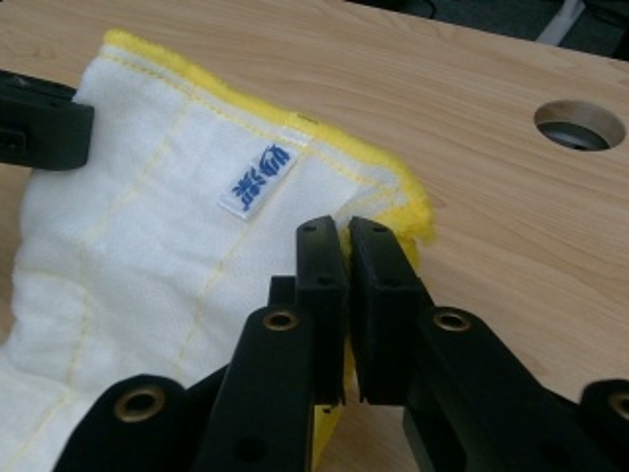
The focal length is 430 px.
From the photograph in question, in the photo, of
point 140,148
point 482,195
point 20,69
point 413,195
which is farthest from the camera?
point 20,69

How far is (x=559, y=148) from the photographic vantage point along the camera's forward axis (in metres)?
0.251

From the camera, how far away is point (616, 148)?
0.813 feet

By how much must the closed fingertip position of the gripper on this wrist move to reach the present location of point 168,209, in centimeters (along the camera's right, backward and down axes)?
(-4.6, -0.6, -1.4)

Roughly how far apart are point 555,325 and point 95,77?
197 millimetres

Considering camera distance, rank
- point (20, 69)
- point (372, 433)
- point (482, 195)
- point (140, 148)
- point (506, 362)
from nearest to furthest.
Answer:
1. point (506, 362)
2. point (140, 148)
3. point (372, 433)
4. point (482, 195)
5. point (20, 69)

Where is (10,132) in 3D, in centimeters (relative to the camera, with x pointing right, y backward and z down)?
(-9.1, -12.4, -3.1)

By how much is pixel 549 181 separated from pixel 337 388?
0.207m

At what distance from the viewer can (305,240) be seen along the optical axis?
0.090m

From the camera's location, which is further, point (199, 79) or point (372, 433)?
point (372, 433)

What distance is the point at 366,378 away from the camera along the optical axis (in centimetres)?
7.9

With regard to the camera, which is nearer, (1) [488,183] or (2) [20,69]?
(1) [488,183]

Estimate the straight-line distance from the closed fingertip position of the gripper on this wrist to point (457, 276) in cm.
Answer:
10.8

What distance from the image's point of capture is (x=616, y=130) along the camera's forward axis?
266 millimetres

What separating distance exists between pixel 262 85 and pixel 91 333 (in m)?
0.219

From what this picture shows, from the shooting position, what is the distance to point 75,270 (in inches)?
5.54

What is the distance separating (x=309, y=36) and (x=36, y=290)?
289 mm

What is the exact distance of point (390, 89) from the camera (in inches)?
11.70

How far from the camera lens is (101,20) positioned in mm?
398

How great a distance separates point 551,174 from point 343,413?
0.570 ft

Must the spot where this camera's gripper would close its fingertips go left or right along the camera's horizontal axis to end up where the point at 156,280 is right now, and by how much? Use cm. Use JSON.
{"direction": "left", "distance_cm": 4.7}

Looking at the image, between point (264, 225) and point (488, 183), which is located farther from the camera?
point (488, 183)

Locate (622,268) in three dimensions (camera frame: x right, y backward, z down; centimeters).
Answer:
(14.0, -19.9, 1.5)

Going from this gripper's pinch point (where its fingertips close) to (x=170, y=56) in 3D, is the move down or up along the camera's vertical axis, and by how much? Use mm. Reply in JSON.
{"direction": "up", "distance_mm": 63}

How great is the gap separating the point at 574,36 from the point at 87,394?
1798 mm

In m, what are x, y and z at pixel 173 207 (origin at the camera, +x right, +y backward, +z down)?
(-0.040, -0.118, -0.008)

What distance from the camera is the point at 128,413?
54 millimetres
